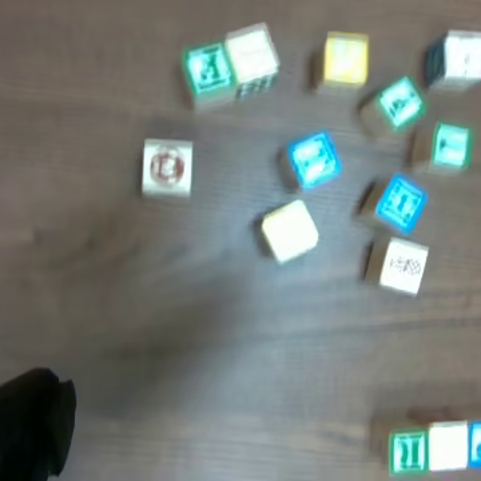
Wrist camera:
Q1. In the picture, if the plain pale cube located at 290,231 slid a little to the right, would the sideways gap between the plain pale cube located at 290,231 and the patterned cube located at 456,58 widen?
1. no
2. yes
A1. 1. no

Q2. Suppose the frame gets spun around a half turn. Would the patterned cube located at 456,58 then be to the left or right of the plain pale cube located at 290,231?
1. right
2. left
A2. 2. left

Q3. If the photo were rotated 180 degrees, which side would the soccer-ball block located at 392,112 end up on, right or left?
1. left
2. right
A3. 1. left

Q4. Relative to the soccer-ball block located at 392,112, is the camera's pointing error a leftward one?
1. yes
2. no
A4. 1. yes

